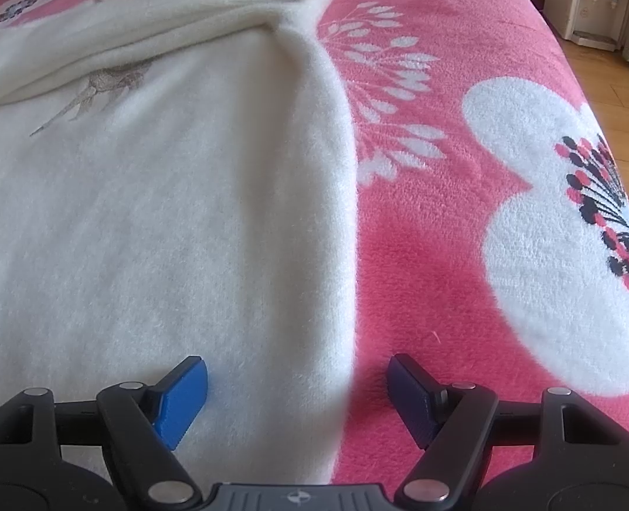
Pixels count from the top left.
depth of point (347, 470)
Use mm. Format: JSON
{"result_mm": 136}
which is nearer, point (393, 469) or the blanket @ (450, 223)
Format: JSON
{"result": "point (393, 469)"}
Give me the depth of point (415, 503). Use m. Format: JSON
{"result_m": 0.054}
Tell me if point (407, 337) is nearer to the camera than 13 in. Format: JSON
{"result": true}
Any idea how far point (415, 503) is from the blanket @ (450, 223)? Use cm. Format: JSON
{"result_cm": 15.1}
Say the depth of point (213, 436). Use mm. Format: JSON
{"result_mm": 142}
